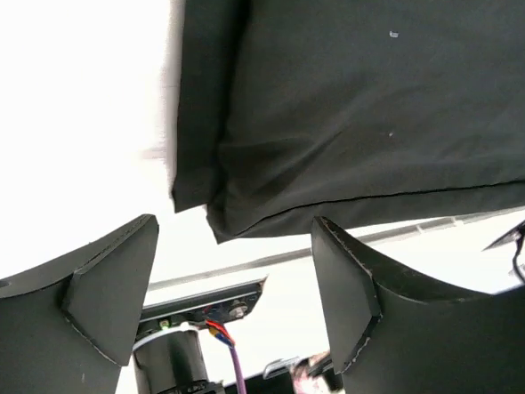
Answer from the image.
Seen from the wrist camera, the folded trousers at [359, 91] is offset from the fingertips by 6.2 cm right.
Only counting the approach direction, the folded trousers at [359, 91] is forward of the fingertip plane by 6.6 cm.
